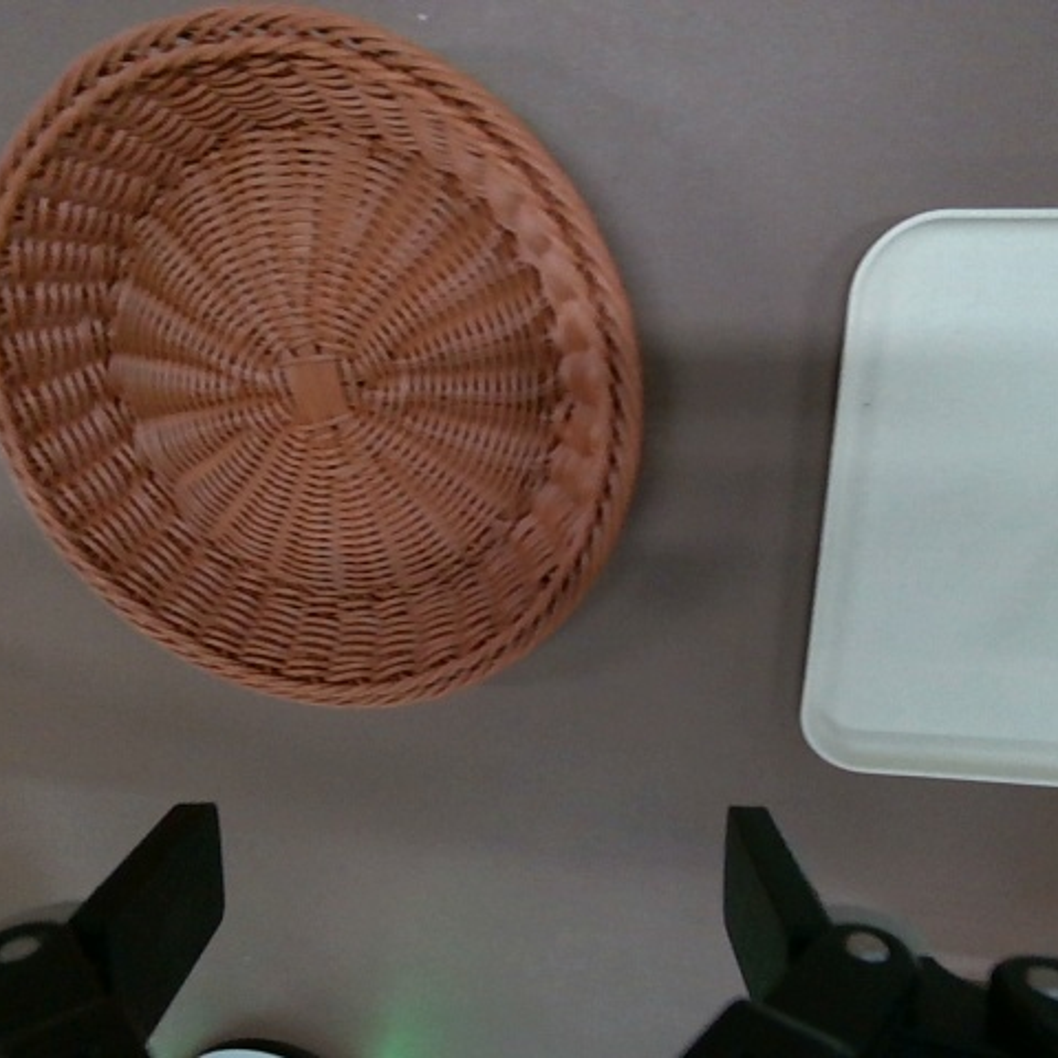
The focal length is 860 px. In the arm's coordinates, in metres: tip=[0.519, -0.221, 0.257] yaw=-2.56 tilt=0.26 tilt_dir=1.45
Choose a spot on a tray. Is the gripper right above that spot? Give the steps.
Tray: at (1001, 483)
Spot straight below the gripper: (593, 496)
Error right in the image ≈ 0.176 m
Error up in the image ≈ -0.003 m
Image right, in the arm's axes = (cos(yaw), sin(yaw)) = (cos(-2.56), sin(-2.56)) = (-0.836, -0.549)
Image up, in the arm's axes = (-sin(yaw), cos(yaw)) = (0.549, -0.836)
Move = error right × image right + error up × image up = 0.176 × (-0.836, -0.549) + (-0.003) × (0.549, -0.836) = (-0.149, -0.094) m
Goal = tip + move = (0.519, -0.221) + (-0.149, -0.094) = (0.370, -0.315) m
Distance to move = √((-0.149)² + (-0.094)²) = 0.176 m
Lined up (within 0.02 m)? 0.176 ≥ 0.02, so no
